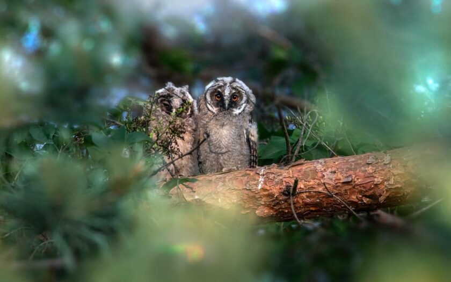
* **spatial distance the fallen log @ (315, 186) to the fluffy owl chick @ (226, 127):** 0.5 m
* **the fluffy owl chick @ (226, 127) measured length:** 0.3 m
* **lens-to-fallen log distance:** 1.7 m
